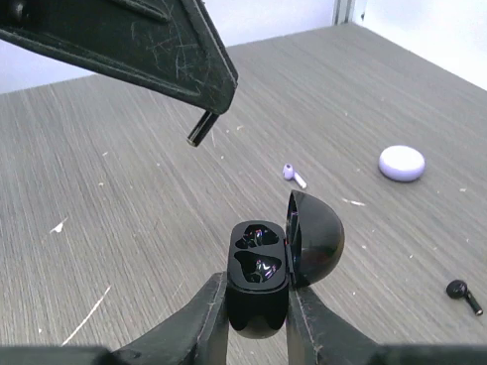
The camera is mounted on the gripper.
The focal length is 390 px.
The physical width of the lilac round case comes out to 0.048m.
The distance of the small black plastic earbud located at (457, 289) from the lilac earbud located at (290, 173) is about 0.198m.
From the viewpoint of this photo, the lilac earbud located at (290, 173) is 0.416m away.
